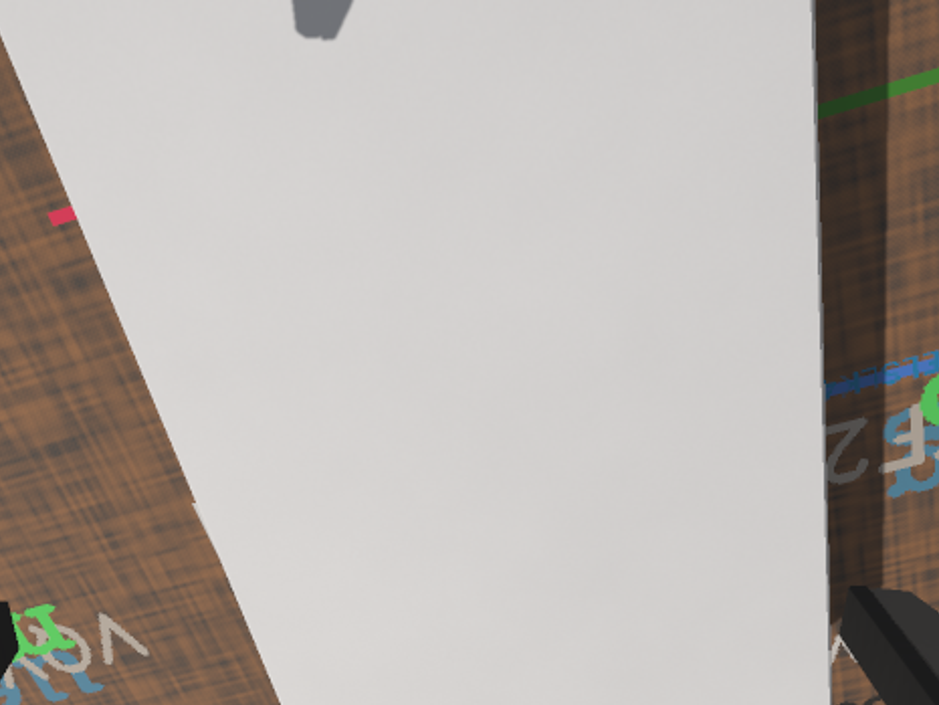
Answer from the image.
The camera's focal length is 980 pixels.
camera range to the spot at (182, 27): 14.0 cm.
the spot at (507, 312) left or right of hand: Right.
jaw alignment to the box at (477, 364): 0.9 cm right and 0.7 cm up.
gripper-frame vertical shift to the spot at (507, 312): 1.7 cm up.
